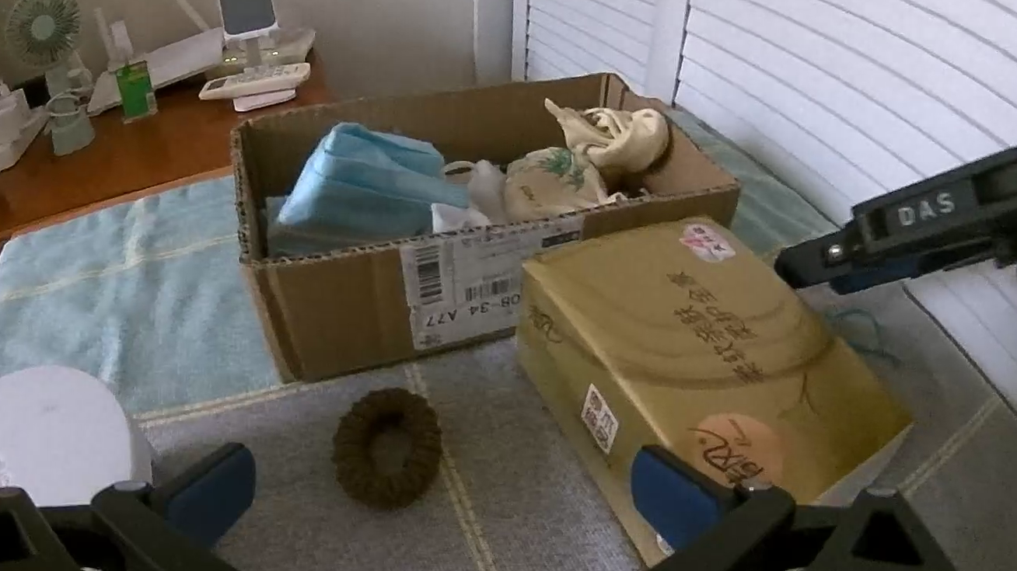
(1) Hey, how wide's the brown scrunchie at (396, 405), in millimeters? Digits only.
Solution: 40
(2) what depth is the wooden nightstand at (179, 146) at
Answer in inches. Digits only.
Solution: 22.1
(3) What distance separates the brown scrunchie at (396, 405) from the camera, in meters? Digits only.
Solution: 0.220
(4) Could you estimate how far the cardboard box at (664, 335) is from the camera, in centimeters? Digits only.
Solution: 18.1
